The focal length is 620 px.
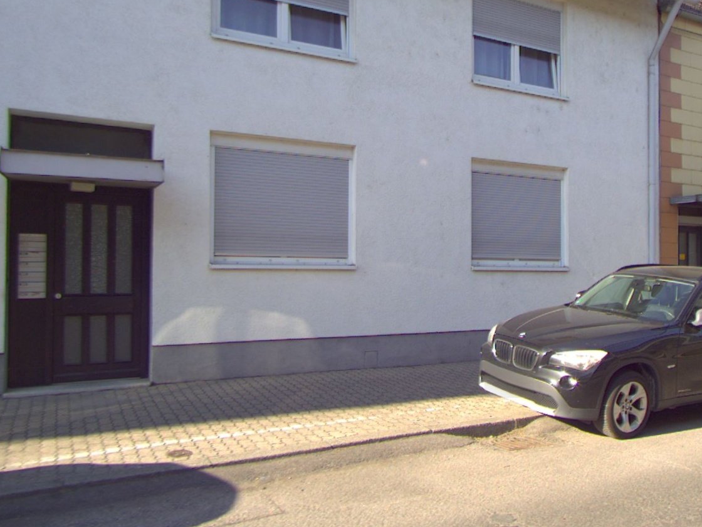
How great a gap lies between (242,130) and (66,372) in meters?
3.42

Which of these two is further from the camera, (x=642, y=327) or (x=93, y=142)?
(x=93, y=142)

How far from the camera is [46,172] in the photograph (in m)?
6.40

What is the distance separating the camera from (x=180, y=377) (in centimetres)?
759

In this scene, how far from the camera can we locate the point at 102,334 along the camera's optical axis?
7.56m

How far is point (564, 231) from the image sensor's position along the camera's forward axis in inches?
397

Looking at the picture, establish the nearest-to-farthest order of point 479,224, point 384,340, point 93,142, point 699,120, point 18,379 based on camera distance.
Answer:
point 18,379 < point 93,142 < point 384,340 < point 479,224 < point 699,120

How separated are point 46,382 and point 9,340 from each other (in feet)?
1.93

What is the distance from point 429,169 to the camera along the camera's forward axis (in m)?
8.97

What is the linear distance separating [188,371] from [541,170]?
620cm

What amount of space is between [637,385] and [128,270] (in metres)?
5.84

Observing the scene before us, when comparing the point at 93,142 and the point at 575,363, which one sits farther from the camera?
the point at 93,142

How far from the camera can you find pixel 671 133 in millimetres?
11116

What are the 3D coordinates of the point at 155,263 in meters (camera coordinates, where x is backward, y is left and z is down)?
(-7.47, 2.28, 0.00)

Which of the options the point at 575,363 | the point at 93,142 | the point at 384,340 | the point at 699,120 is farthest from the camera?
the point at 699,120

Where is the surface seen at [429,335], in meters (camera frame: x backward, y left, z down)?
(-8.99, -1.15, 1.02)

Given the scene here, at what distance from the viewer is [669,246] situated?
11.0 meters

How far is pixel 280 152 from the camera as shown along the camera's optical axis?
26.8 ft

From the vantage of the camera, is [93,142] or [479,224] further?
[479,224]

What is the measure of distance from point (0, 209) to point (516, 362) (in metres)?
5.62

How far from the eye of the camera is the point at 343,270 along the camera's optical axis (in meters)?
8.57

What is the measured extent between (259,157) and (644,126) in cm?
716

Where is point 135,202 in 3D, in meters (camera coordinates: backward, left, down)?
(-7.65, 2.58, -0.70)
